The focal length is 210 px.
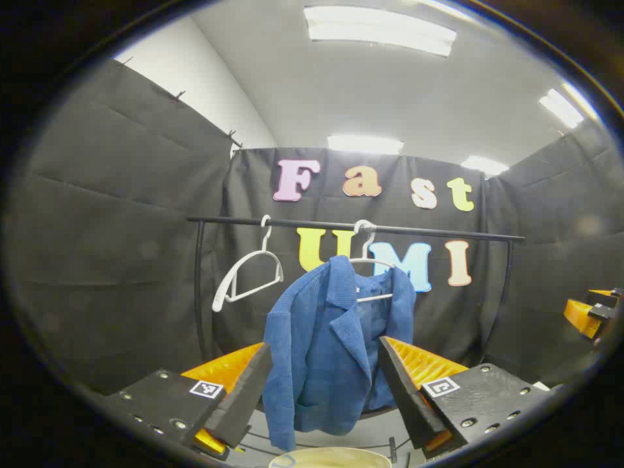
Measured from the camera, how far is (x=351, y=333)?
332 millimetres

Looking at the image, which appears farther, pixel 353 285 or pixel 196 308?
pixel 196 308

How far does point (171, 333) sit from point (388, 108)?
315.2cm

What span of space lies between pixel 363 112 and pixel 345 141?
648mm

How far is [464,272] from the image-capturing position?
0.863 m

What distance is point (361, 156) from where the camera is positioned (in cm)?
128.2

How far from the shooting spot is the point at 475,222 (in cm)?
92.3

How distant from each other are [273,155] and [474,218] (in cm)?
139.1

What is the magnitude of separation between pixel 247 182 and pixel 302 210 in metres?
0.444

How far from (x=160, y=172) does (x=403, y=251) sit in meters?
1.370

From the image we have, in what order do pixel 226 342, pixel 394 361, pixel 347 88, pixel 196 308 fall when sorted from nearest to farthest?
pixel 394 361 → pixel 196 308 → pixel 226 342 → pixel 347 88

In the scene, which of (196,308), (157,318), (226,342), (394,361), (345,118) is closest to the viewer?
(394,361)

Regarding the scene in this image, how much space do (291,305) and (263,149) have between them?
1376mm

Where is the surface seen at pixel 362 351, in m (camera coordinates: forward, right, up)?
(0.325, 0.092, -0.253)

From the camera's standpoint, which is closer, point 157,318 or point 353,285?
point 353,285

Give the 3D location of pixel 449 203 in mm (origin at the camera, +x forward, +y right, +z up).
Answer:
(993, 786, 206)

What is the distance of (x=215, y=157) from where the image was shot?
123.2cm

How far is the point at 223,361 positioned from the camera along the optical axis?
9.9 centimetres

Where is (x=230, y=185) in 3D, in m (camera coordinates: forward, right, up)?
(1.280, -0.548, 0.367)

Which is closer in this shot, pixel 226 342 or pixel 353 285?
pixel 353 285

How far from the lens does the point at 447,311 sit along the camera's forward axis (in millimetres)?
850

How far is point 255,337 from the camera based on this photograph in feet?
3.416

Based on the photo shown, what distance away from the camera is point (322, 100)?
2.102m
